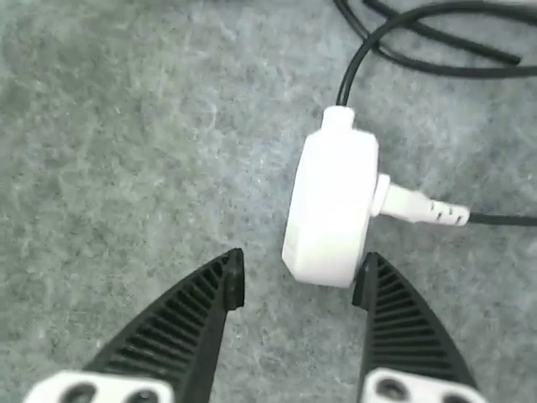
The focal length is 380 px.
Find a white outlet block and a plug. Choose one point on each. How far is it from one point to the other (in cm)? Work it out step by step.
White outlet block: pixel (331, 211), depth ~ 11.9 cm
Plug: pixel (415, 204), depth ~ 12.8 cm
Difference in the image plane ~ 3.0 cm
Depth difference = 12.8 - 11.9 = 0.9 cm
Straight-line distance = sqrt(difference in the image plane**2 + depth difference**2) = sqrt(3.0**2 + 0.9**2) = 3.1 cm
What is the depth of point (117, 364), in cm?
7.6
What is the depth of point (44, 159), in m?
0.146
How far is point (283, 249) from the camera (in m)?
0.137
